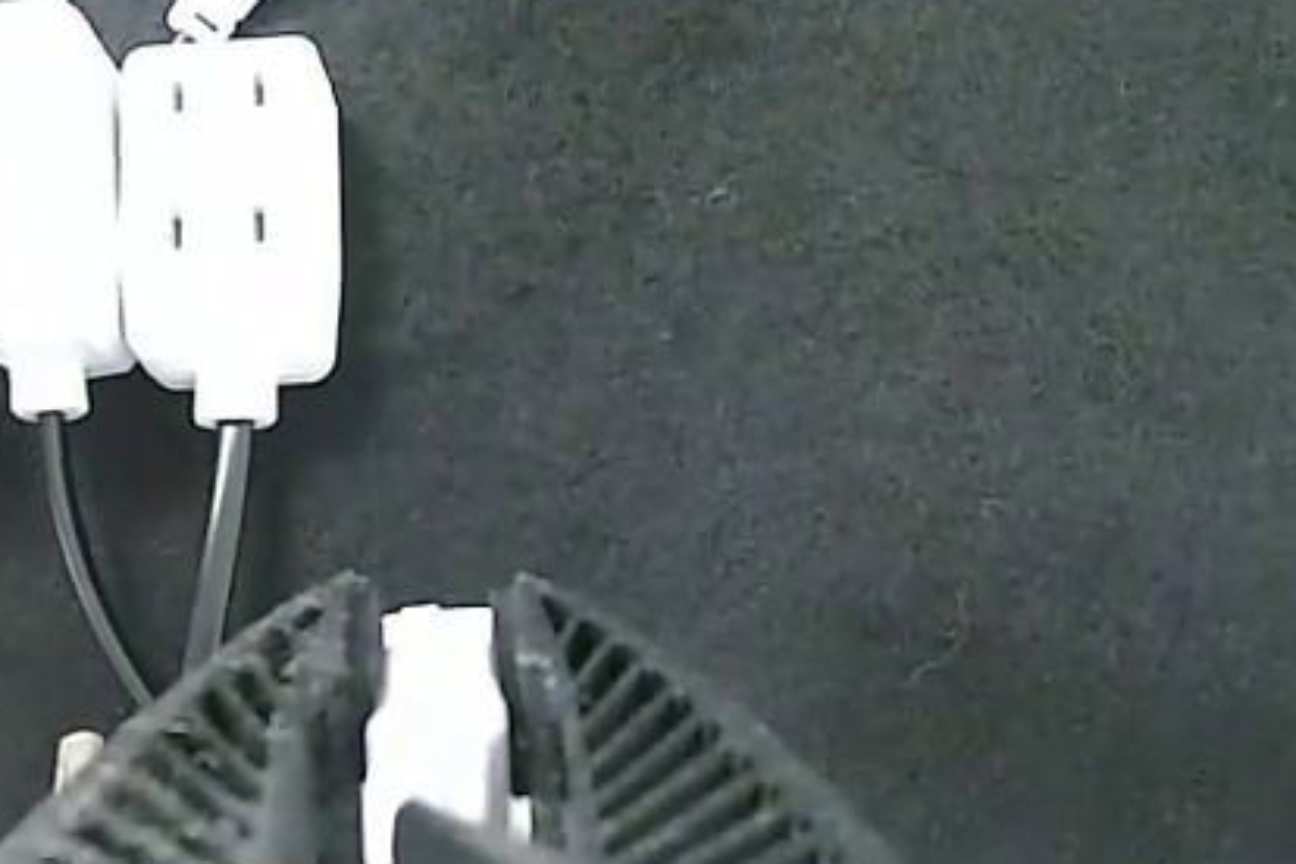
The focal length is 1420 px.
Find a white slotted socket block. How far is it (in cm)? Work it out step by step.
Location: (226, 223)
Opposite edges: (231, 42), (231, 424)
Size in the image = 424 - 42 = 382 px
Actual size ~ 5.6 cm
Depth = focal length * actual size / size in the image = 1420 * 5.6 / 382 = 20.8 cm
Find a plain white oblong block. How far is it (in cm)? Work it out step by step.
Location: (26, 211)
Opposite edges: (19, 2), (41, 415)
Size in the image = sqrt((41 - 19)**2 + (415 - 2)**2) = 414 px
Actual size ~ 5.7 cm
Depth = focal length * actual size / size in the image = 1420 * 5.7 / 414 = 19.6 cm
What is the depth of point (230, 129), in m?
0.205
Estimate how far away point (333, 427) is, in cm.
21.2
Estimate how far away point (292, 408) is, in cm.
21.3
